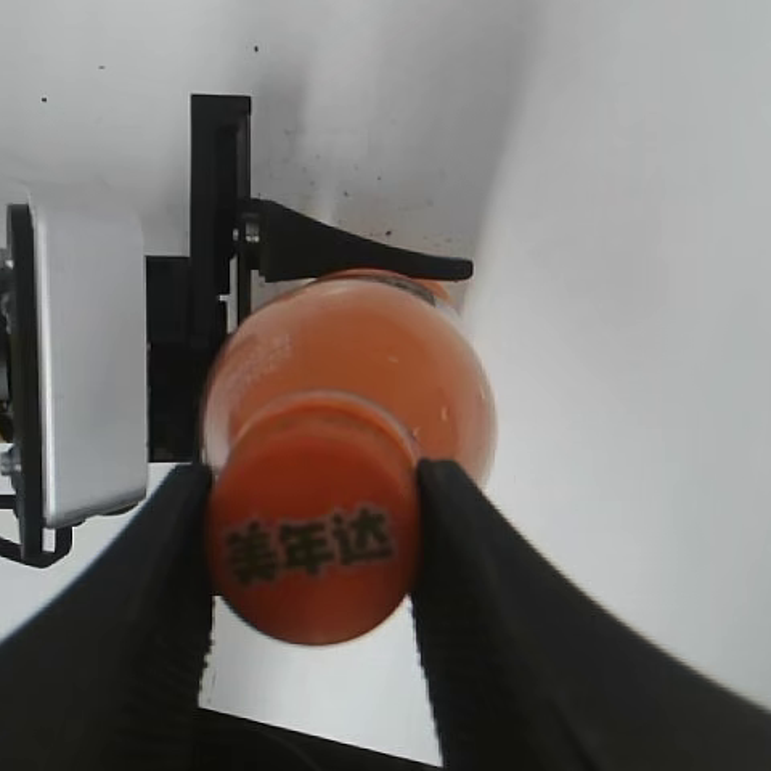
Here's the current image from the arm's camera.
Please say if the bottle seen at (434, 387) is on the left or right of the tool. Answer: right
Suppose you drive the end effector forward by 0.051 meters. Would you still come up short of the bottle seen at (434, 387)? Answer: no
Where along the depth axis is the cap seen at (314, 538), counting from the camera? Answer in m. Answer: 0.097 meters
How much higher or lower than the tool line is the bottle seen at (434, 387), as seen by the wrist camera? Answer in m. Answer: 0.011 meters up
